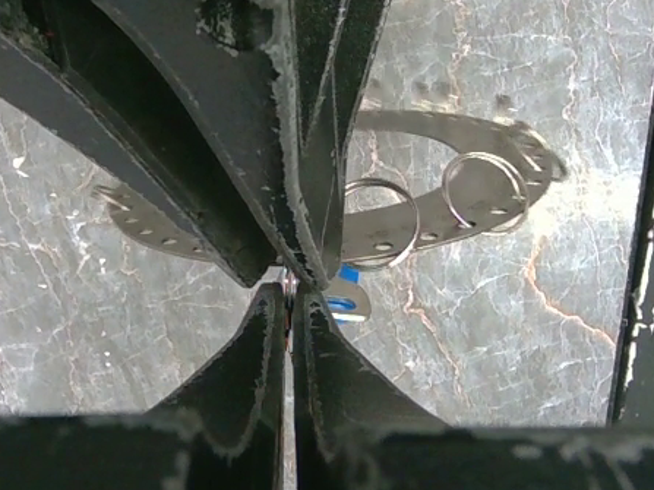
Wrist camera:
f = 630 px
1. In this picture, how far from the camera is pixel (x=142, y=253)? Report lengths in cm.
Maybe 35.7 centimeters.
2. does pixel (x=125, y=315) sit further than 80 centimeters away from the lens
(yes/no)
no
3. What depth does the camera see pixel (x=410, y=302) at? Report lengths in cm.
Pixel (x=410, y=302) sits about 35.0 centimeters away.
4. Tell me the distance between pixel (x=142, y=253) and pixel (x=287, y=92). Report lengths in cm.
roughly 29.7 centimeters
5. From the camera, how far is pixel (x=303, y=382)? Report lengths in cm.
Estimated at 9.1 centimeters.
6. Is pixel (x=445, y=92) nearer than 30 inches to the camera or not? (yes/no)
yes
